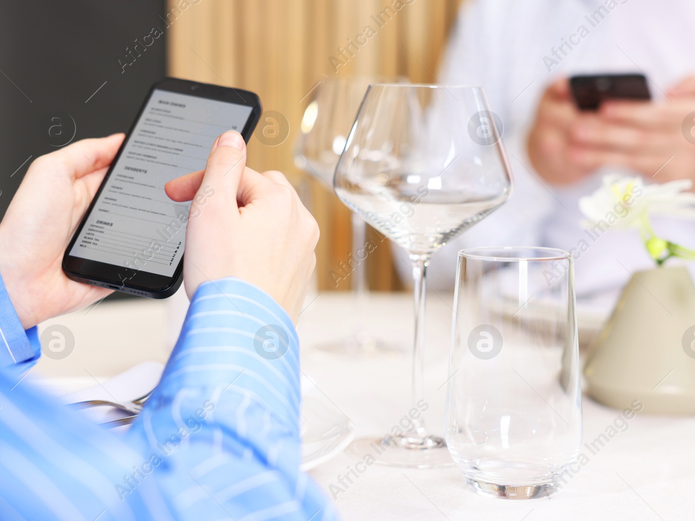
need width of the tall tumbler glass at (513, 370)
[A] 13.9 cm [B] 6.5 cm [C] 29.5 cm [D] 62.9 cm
[B] 6.5 cm
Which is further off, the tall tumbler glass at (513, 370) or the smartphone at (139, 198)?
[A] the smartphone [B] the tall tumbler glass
[A] the smartphone
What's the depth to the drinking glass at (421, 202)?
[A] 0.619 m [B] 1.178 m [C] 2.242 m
[A] 0.619 m
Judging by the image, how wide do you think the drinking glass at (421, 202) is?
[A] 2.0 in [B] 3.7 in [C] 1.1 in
[B] 3.7 in
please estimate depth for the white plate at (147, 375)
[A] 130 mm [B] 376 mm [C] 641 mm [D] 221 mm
[C] 641 mm
